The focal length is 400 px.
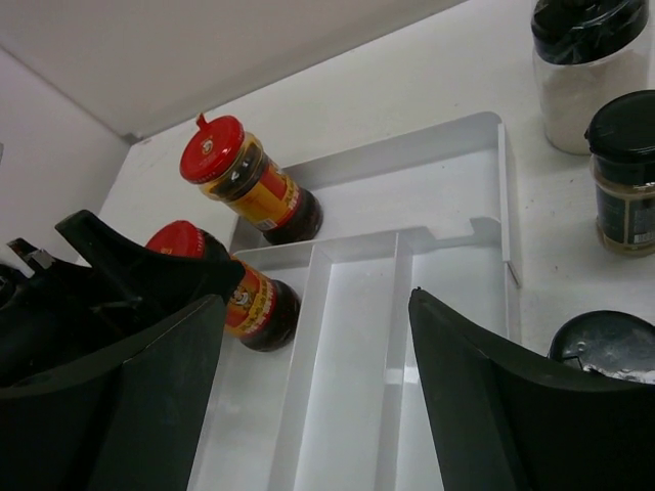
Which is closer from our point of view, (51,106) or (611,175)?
(611,175)

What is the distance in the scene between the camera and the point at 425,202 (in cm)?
35.7

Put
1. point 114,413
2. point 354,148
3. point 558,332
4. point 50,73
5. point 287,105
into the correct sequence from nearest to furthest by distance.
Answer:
point 114,413
point 558,332
point 354,148
point 287,105
point 50,73

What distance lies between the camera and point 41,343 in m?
0.196

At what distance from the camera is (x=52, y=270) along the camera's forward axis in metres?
0.201

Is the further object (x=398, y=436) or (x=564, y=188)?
(x=564, y=188)

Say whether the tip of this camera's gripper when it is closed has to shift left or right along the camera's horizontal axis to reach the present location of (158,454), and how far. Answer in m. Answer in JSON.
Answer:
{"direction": "left", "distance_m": 0.035}

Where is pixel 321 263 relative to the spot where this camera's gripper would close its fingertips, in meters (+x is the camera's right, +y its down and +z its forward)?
(-0.002, -0.006, 0.215)

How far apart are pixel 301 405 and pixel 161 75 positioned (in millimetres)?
610

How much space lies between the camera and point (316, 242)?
0.357m

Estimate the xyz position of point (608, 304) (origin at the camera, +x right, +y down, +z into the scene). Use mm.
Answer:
(175, 35, 249)

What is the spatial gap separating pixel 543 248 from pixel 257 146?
0.237 m

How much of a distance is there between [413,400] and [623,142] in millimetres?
199

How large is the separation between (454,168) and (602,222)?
0.447 ft

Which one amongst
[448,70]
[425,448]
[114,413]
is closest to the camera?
[114,413]

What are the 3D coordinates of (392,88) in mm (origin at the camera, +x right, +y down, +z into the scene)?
(72, -183, 457)

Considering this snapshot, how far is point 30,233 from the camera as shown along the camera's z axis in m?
0.701

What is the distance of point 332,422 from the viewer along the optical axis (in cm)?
30.5

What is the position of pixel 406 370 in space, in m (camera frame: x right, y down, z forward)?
(0.057, 0.089, 0.294)

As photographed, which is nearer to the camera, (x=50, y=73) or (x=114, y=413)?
(x=114, y=413)

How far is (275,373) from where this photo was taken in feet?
1.164

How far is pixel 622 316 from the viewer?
155 mm

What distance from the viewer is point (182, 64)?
64.8cm

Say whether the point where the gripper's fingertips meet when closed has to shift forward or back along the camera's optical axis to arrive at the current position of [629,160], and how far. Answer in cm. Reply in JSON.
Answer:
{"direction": "forward", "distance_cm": 3.5}

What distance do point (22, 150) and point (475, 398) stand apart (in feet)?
2.854

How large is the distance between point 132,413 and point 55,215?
81.4 centimetres

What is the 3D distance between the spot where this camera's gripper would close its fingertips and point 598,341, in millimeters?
111
